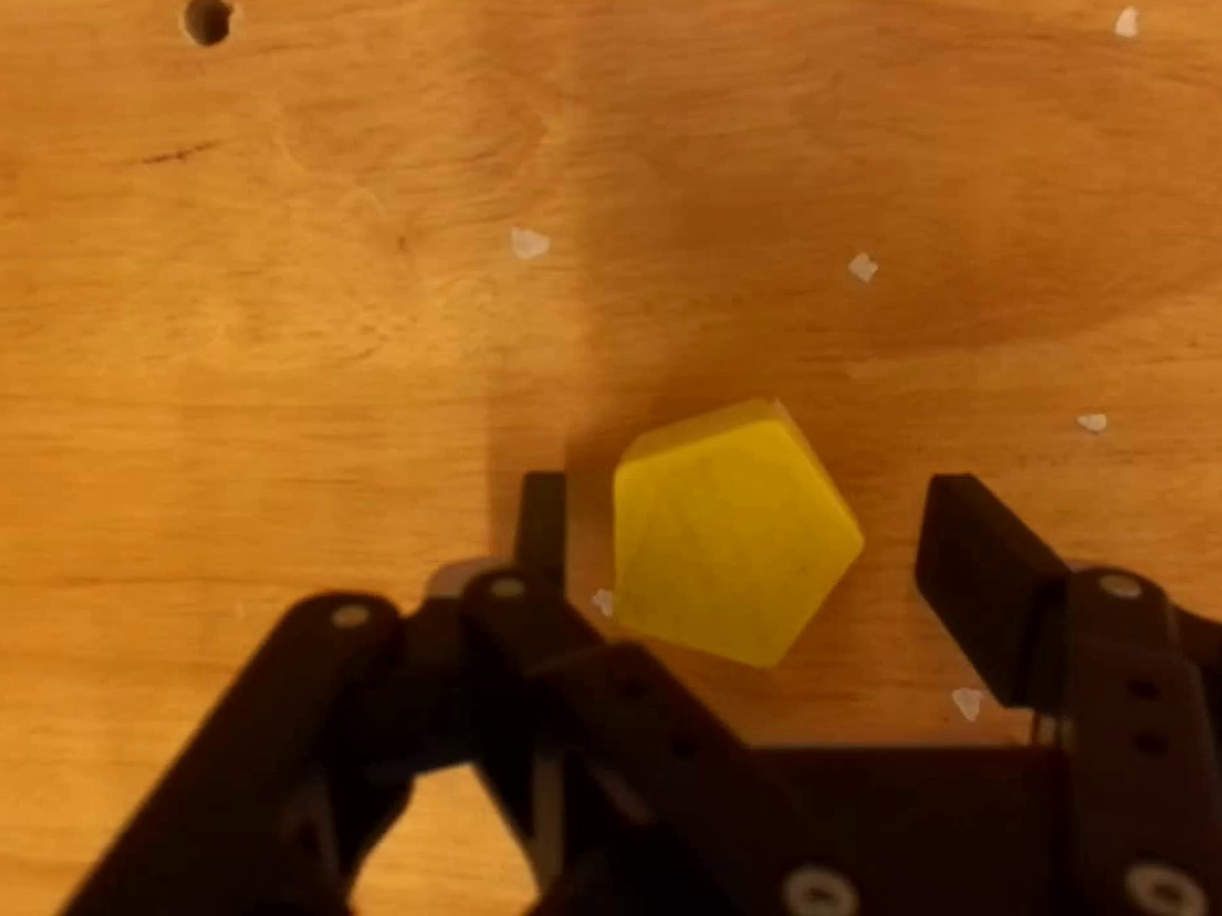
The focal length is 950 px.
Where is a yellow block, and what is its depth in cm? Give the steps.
Position in the image: (737, 536)
Edges: (738, 405), (738, 660)
Span in pixels = 660 − 405 = 255 px
True span ≈ 4.7 cm
Distance = focal length × true span / span in pixels = 950 × 4.7 / 255 = 17.5 cm
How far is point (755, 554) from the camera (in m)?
0.168
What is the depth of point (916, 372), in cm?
18.3
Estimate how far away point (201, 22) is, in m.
0.193
